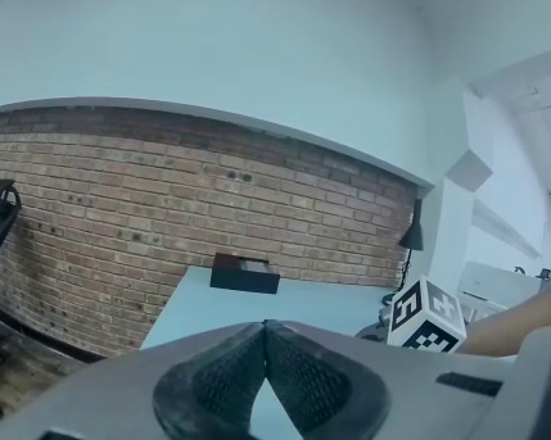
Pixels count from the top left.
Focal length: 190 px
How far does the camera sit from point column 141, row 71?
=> 60 cm.
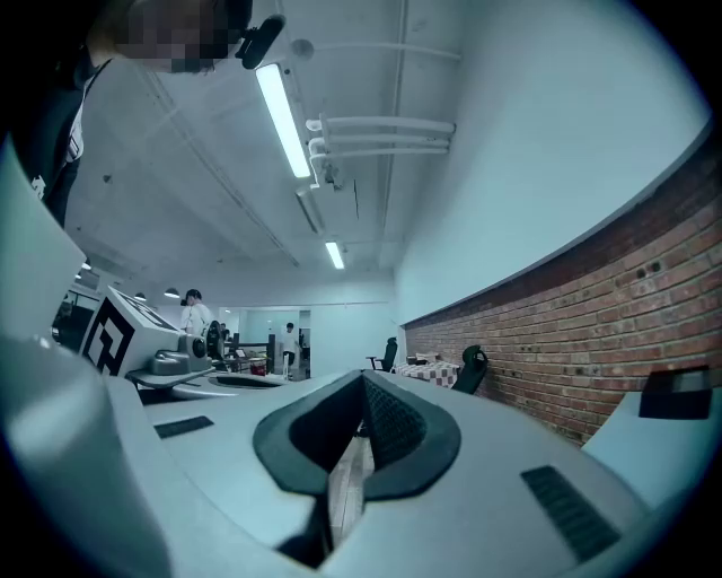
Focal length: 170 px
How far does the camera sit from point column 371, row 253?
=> 423 cm.
